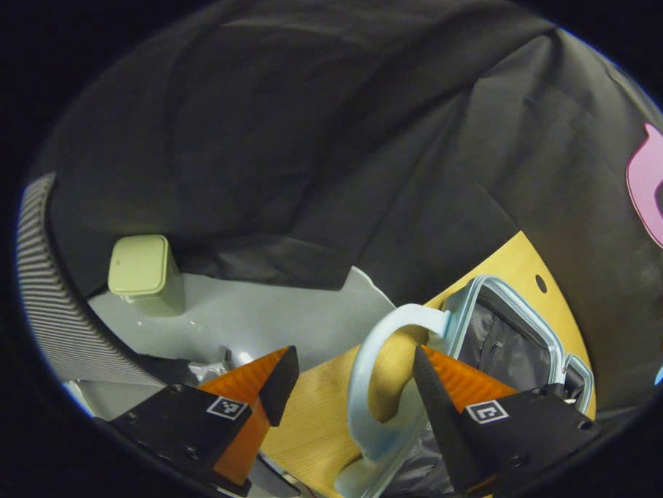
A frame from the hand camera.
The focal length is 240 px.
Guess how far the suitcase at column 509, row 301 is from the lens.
7.8 in
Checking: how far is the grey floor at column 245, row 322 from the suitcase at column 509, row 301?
30.5 in
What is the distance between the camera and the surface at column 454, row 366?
3.8 in
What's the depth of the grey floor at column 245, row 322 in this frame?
29.4 in
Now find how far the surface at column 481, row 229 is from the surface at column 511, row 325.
19.7 in
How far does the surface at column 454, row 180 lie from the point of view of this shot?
23.6 in
